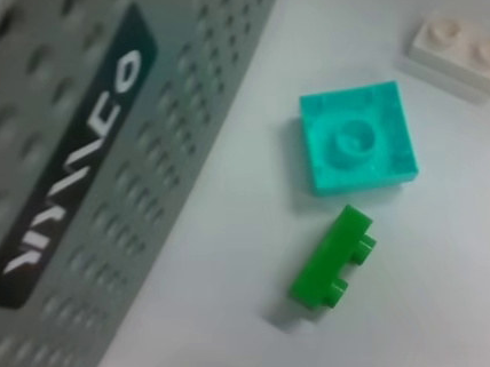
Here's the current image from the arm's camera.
> In image coordinates where y increases downward, which object has the bigger y value: the green block at (318, 286) or the cyan block at (356, 132)?
The green block.
> To get the cyan block at (356, 132) centred in the shot as soon as possible, should the camera turn right or left?
Right.
